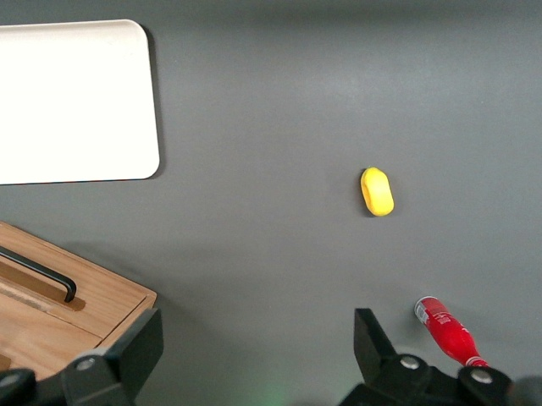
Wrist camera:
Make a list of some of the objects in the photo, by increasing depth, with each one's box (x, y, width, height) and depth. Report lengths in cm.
wooden drawer box: [0, 222, 157, 157]; 45.2 cm
red bottle: [414, 296, 74, 70]; 49.8 cm
yellow toy: [361, 167, 33, 50]; 52.1 cm
white tray: [0, 20, 159, 164]; 56.9 cm

